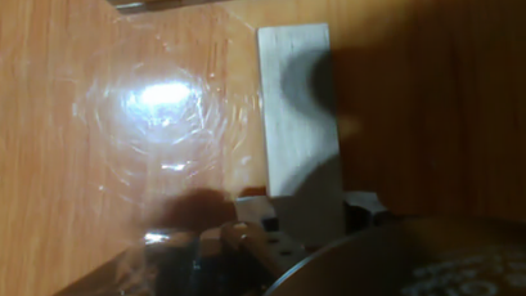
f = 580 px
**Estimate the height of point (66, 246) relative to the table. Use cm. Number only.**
0.0

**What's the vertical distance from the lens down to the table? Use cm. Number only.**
23.1

